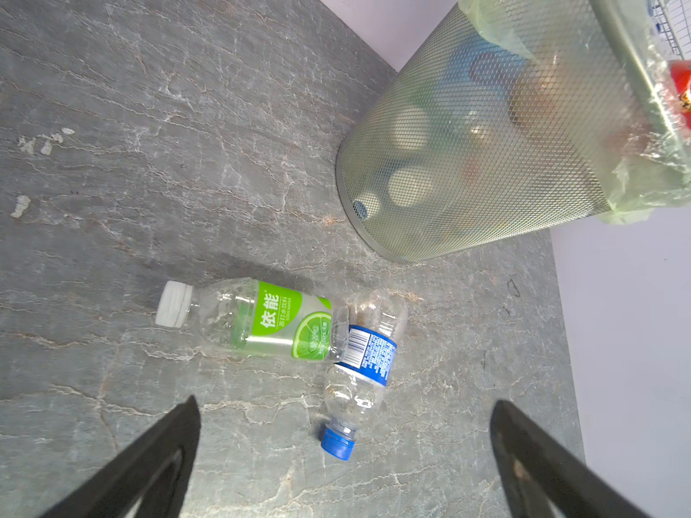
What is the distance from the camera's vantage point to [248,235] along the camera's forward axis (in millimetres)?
307

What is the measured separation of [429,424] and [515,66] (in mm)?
376

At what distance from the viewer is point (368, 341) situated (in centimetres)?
29.7

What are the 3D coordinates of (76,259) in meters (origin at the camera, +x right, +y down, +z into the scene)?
(-0.209, 0.000, 0.220)

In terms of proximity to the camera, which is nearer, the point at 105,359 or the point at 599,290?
the point at 105,359

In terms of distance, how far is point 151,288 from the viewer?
0.804 ft

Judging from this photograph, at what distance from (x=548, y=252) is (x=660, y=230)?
22.2 centimetres

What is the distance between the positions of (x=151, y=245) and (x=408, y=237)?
10.64 inches

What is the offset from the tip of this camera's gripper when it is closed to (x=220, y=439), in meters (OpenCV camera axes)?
(-0.104, 0.094, 0.153)

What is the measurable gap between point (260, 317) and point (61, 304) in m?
0.144

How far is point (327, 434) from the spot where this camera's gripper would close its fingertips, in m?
0.217

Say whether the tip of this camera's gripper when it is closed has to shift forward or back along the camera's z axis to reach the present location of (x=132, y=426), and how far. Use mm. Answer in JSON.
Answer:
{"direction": "forward", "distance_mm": 122}

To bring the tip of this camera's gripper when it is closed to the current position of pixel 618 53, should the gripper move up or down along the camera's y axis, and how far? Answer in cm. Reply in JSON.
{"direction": "up", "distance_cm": 15.7}

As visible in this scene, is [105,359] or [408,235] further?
[408,235]

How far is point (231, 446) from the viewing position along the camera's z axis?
0.251 meters

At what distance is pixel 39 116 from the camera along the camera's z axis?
227 millimetres

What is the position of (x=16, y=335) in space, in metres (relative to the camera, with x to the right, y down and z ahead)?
(-0.224, 0.048, 0.193)

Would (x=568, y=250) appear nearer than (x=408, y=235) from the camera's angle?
No

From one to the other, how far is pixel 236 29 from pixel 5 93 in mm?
246

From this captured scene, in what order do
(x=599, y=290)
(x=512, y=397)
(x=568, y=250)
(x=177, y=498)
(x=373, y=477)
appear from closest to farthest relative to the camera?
(x=177, y=498)
(x=373, y=477)
(x=512, y=397)
(x=599, y=290)
(x=568, y=250)

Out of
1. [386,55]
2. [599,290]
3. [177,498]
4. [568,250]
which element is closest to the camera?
[177,498]

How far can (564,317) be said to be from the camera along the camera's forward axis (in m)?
0.742

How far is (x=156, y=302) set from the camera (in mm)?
245

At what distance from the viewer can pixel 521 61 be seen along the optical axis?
0.658ft

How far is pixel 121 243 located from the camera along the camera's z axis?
0.240 meters

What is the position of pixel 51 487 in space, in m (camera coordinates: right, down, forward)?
(-0.191, 0.139, 0.186)

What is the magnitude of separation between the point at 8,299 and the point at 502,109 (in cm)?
37.9
